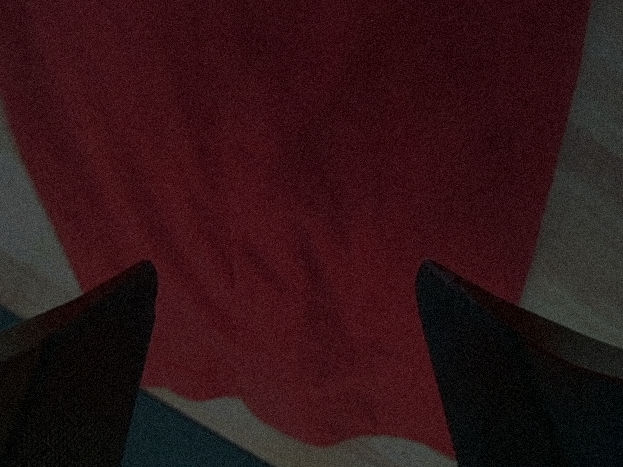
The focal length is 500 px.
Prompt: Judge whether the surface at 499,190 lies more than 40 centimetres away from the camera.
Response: No.

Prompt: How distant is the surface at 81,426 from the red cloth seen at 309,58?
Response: 13.2 centimetres.

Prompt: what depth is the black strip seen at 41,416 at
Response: 8.3 centimetres.

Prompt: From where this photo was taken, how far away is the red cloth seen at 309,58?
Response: 17.1 centimetres.

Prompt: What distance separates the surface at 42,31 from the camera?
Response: 18.6 centimetres.

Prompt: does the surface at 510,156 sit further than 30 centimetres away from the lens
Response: No.

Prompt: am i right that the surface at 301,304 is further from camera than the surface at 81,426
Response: Yes.

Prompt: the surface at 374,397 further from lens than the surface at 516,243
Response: Yes.

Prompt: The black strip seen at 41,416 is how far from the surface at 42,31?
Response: 16.4 centimetres.

